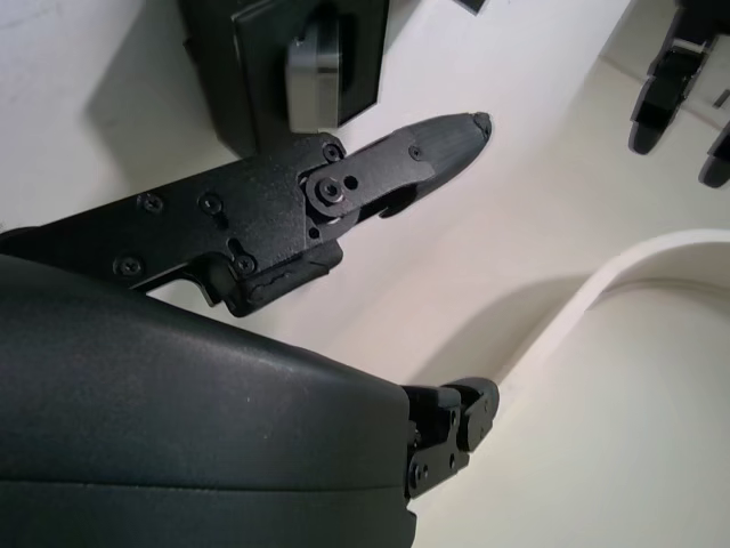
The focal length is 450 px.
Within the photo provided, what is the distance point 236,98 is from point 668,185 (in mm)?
1221

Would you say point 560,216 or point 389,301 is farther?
point 560,216

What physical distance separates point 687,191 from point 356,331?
898 mm

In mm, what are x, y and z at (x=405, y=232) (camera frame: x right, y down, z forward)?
(44, -61, 643)

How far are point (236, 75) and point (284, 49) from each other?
22 millimetres

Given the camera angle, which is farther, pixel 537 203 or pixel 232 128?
pixel 537 203

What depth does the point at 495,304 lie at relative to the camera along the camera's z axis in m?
1.070

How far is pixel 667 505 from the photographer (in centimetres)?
83.5

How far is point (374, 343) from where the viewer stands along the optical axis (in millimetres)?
1026

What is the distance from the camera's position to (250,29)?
163 millimetres

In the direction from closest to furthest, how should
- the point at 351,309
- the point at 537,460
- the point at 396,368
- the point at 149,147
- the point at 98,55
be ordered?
the point at 98,55, the point at 149,147, the point at 351,309, the point at 537,460, the point at 396,368

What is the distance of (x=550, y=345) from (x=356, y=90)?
28.31 inches

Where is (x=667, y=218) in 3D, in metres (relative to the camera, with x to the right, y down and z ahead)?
(0.710, -0.137, 1.075)

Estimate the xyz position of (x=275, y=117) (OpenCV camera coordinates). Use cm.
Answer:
(-4.5, -7.2, 20.4)

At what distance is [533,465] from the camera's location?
0.868 metres

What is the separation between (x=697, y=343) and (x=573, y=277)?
284 millimetres

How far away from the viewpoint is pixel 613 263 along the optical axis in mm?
868

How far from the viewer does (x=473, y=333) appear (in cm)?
105.6

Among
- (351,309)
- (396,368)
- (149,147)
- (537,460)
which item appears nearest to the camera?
(149,147)

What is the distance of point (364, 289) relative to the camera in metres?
0.691

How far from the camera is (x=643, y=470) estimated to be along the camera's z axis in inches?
33.78

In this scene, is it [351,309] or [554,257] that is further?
[554,257]

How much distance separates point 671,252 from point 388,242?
642mm
